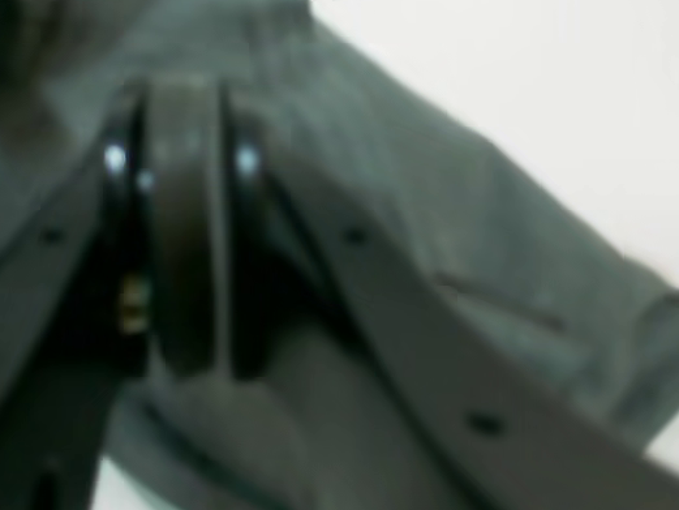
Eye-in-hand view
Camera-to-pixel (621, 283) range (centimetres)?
23.0 centimeters.
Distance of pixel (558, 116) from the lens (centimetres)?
23.4 centimeters.
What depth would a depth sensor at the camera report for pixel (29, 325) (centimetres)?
6.7 centimeters.
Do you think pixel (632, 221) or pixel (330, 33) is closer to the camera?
Pixel (330, 33).
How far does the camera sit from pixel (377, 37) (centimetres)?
20.6 centimeters.
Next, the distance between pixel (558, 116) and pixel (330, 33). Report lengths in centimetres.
8.0 centimeters.
